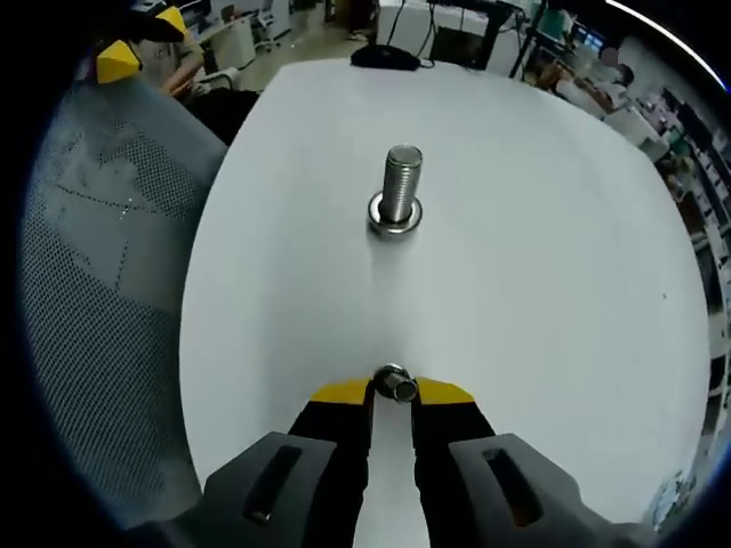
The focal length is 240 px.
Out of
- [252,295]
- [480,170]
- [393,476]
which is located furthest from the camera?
[480,170]

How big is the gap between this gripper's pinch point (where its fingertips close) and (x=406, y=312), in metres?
0.04

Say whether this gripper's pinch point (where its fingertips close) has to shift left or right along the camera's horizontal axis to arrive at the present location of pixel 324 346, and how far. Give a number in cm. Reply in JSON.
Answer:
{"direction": "left", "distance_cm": 4.6}

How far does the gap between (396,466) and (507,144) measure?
33.4 cm

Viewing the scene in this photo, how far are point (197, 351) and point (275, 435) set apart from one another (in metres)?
0.12

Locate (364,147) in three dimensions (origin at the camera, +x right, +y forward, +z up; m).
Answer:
(-0.015, 0.205, 0.120)

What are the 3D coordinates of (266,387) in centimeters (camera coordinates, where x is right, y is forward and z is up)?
(-7.2, 12.9, -7.2)

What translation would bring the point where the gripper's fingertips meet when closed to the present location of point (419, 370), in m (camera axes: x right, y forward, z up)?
(0.013, 0.013, -0.004)

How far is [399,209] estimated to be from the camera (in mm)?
145

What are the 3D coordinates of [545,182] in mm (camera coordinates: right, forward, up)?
(189, 216, 107)

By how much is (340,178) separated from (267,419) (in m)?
0.19

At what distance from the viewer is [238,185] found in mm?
183

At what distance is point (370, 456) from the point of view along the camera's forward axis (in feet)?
0.39

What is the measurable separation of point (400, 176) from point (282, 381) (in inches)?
5.48

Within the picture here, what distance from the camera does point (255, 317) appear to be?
0.14 meters

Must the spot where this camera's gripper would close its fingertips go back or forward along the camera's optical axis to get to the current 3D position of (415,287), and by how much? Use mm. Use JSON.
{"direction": "forward", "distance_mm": 33}

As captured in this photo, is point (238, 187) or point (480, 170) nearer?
point (238, 187)

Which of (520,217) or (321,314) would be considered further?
(520,217)

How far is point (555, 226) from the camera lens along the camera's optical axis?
193 mm

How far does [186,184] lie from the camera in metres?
0.18

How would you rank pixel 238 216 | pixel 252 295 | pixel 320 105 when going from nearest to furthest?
pixel 252 295, pixel 238 216, pixel 320 105

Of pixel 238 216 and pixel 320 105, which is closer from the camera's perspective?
pixel 238 216

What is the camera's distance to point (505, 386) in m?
0.14

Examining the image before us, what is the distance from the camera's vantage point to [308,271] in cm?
15.9

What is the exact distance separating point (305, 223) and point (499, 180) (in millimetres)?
185

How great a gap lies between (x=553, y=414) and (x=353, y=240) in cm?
21.1

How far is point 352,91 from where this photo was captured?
0.25 meters
